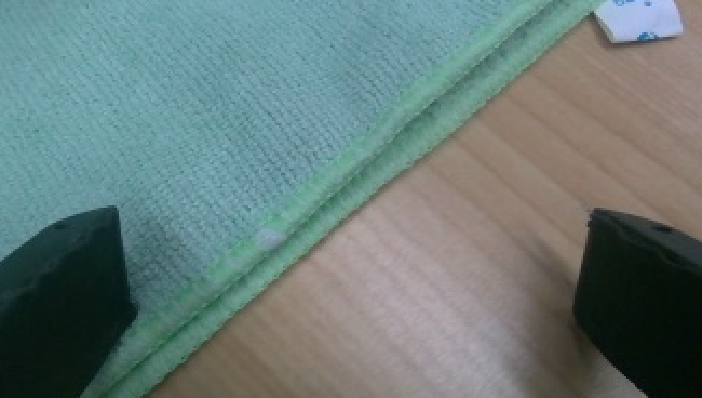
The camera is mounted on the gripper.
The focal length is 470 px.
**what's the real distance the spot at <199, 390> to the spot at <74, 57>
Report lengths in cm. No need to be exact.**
9 cm.

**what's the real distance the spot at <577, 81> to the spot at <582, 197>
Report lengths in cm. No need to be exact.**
3 cm.

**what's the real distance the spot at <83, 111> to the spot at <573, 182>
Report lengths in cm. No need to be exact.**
12 cm.

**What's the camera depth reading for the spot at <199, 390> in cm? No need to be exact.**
9 cm.

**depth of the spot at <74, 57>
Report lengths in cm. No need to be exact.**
12 cm.

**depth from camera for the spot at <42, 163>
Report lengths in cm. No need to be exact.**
11 cm.

